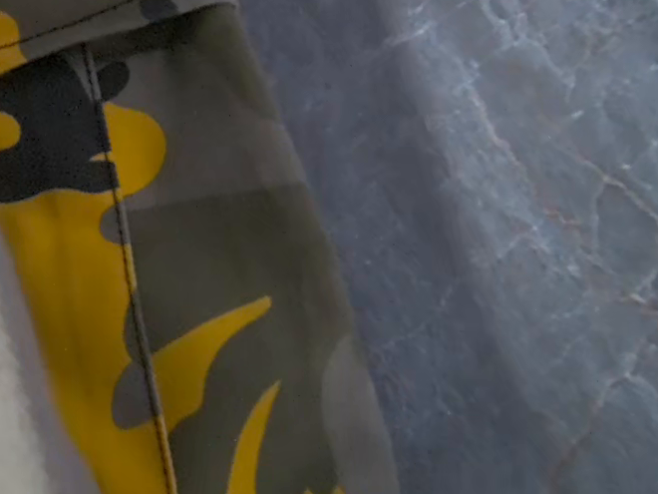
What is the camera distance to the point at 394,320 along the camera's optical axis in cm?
19.0

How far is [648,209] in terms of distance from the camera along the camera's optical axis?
0.205 metres

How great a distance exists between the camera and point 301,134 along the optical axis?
0.189 m

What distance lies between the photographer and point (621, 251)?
20.3 centimetres

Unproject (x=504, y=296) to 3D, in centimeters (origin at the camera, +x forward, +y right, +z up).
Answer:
(19.6, 4.0, -1.1)

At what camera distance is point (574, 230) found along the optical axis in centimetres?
20.1

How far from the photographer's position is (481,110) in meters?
0.199

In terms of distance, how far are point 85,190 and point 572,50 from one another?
0.133 m

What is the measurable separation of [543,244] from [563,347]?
24 millimetres

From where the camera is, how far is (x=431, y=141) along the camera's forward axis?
19.6 centimetres

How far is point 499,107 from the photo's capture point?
0.657 ft

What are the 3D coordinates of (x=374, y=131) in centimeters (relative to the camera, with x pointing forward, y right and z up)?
(19.3, 1.0, 2.9)

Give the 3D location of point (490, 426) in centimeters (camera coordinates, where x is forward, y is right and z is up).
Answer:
(19.2, 3.6, -4.1)

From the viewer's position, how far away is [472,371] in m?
0.193
